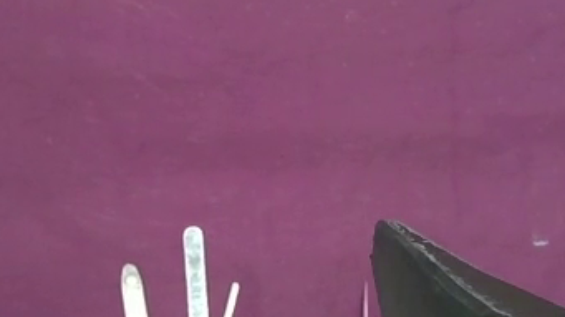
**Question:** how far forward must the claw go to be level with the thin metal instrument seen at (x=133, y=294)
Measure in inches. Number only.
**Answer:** 3.7

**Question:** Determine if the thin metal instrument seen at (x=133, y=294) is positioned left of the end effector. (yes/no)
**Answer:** Yes

